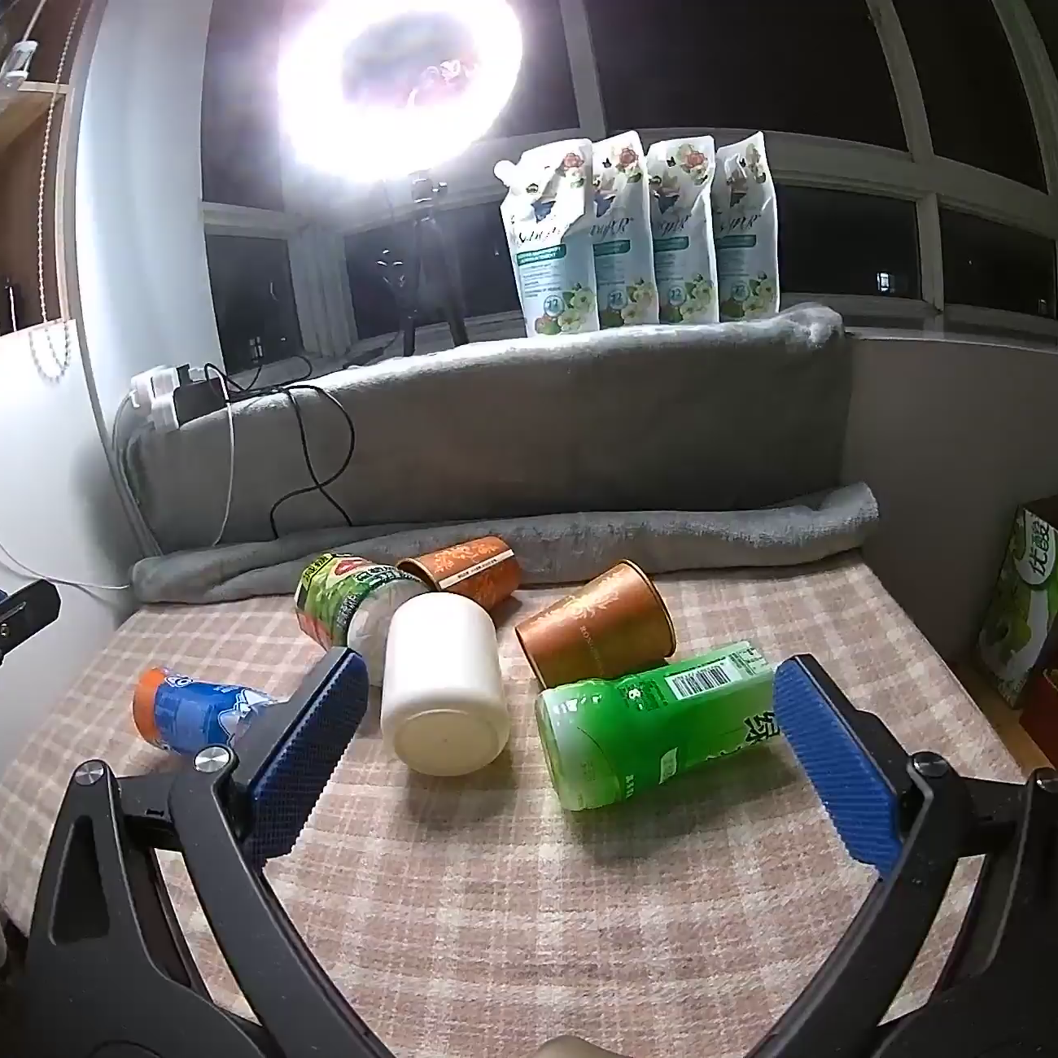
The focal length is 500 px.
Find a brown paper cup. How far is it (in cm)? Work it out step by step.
Position in the image: (611, 630)
Opposite edges: (537, 676), (663, 599)
Size in pixels = √((663 − 537)² + (676 − 599)²) = 148 px
Actual size ≈ 8.6 cm
Depth = focal length × actual size / size in pixels = 500 × 8.6 / 148 = 29.1 cm
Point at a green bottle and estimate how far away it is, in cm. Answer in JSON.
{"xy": [615, 740], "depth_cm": 20.3}
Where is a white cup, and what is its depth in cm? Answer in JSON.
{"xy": [443, 710], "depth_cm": 22.7}
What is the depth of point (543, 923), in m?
0.165
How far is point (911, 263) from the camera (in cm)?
97.6
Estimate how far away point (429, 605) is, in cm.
29.1
